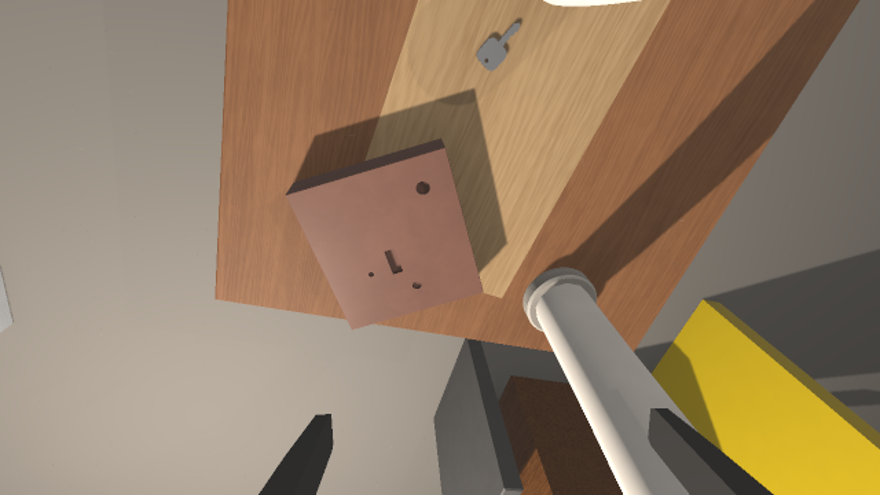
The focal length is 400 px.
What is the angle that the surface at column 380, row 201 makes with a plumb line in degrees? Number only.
90

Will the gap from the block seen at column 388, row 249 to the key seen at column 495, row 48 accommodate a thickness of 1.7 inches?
yes

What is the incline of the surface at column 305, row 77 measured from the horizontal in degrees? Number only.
0

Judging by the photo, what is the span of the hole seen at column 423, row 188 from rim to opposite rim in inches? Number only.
0.5

